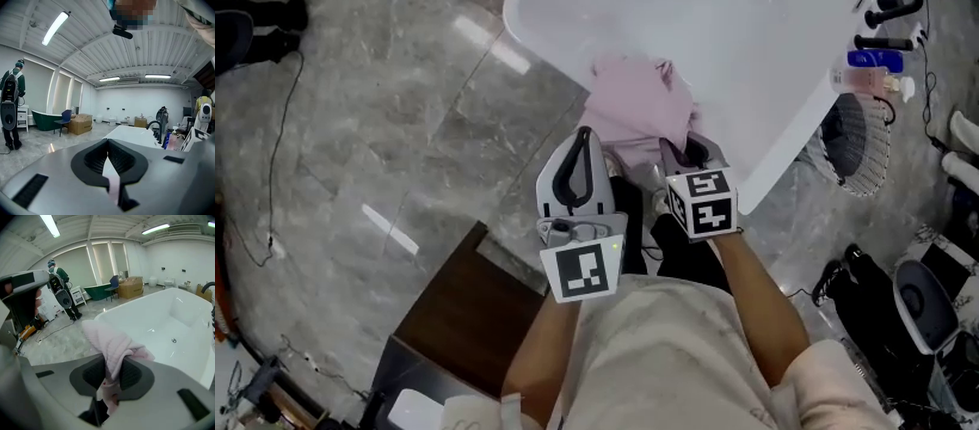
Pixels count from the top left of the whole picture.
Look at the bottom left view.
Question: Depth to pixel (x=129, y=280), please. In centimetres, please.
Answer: 207.5cm

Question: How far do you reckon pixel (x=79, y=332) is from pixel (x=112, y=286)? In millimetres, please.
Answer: 2064mm

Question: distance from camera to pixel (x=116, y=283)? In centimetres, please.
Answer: 202.8cm

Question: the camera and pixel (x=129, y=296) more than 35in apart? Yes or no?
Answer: yes

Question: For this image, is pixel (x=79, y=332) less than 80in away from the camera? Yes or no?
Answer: yes

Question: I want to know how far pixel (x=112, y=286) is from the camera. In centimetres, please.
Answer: 229.6cm

